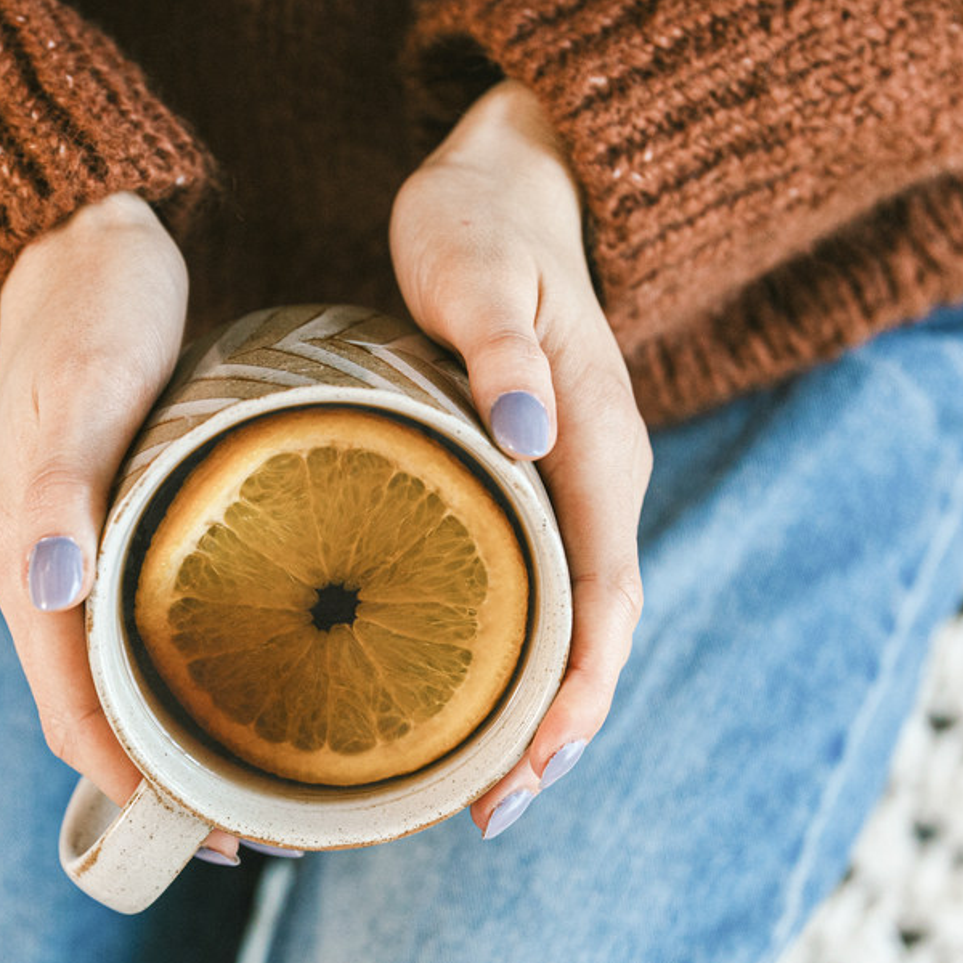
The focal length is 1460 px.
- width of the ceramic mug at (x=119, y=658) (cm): 9
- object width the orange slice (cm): 7
